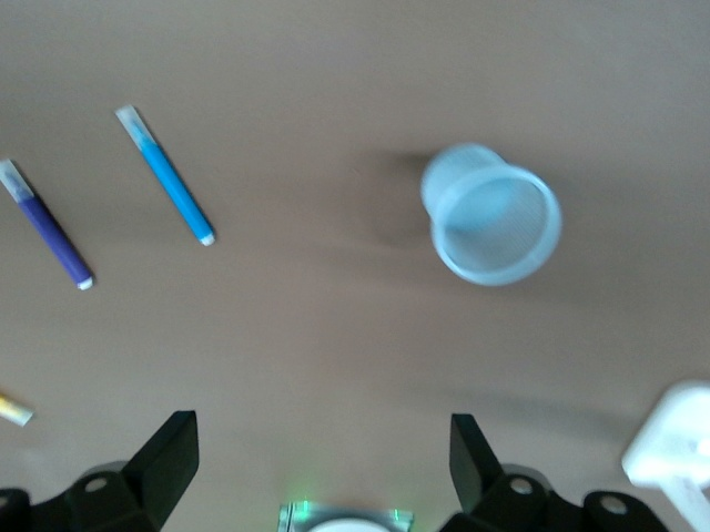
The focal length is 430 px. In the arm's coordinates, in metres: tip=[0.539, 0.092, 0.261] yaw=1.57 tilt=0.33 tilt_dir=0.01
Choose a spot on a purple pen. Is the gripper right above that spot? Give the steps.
Purple pen: at (33, 207)
Going straight down, the gripper lands at: (341, 207)
Gap right in the picture ≈ -0.284 m
Gap up in the picture ≈ 0.007 m
Picture right, in the arm's axes = (cos(yaw), sin(yaw)) = (cos(1.57), sin(1.57)) = (0.001, 1.000)
Picture up, in the arm's axes = (-sin(yaw), cos(yaw)) = (-1.000, 0.001)
Move = gap right * picture right + gap up * picture up = -0.284 * (0.001, 1.000) + 0.007 * (-1.000, 0.001) = (-0.007, -0.284) m
Goal = tip + move = (0.539, 0.092) + (-0.007, -0.284) = (0.532, -0.192) m
Distance to move = sqrt((-0.007)^2 + (-0.284)^2) = 0.284 m
Lined up (within 0.02 m)? 0.284 >= 0.02, so no
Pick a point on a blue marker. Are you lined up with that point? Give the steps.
Blue marker: at (153, 155)
Going straight down, the gripper lands at: (341, 207)
Gap right in the picture ≈ -0.163 m
Gap up in the picture ≈ 0.052 m
Picture right, in the arm's axes = (cos(yaw), sin(yaw)) = (cos(1.57), sin(1.57)) = (0.001, 1.000)
Picture up, in the arm's axes = (-sin(yaw), cos(yaw)) = (-1.000, 0.001)
Move = gap right * picture right + gap up * picture up = -0.163 * (0.001, 1.000) + 0.052 * (-1.000, 0.001) = (-0.052, -0.163) m
Goal = tip + move = (0.539, 0.092) + (-0.052, -0.163) = (0.487, -0.071) m
Distance to move = sqrt((-0.052)^2 + (-0.163)^2) = 0.171 m
Lined up (within 0.02 m)? 0.171 >= 0.02, so no
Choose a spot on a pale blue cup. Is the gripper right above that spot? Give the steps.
Pale blue cup: at (494, 213)
Going straight down, the gripper lands at: (341, 207)
Gap right in the picture ≈ 0.143 m
Gap up in the picture ≈ -0.006 m
Picture right, in the arm's axes = (cos(yaw), sin(yaw)) = (cos(1.57), sin(1.57)) = (0.001, 1.000)
Picture up, in the arm's axes = (-sin(yaw), cos(yaw)) = (-1.000, 0.001)
Move = gap right * picture right + gap up * picture up = 0.143 * (0.001, 1.000) + (-0.006) * (-1.000, 0.001) = (0.006, 0.143) m
Goal = tip + move = (0.539, 0.092) + (0.006, 0.143) = (0.545, 0.235) m
Distance to move = sqrt(0.006^2 + 0.143^2) = 0.143 m
Lined up (within 0.02 m)? 0.143 >= 0.02, so no
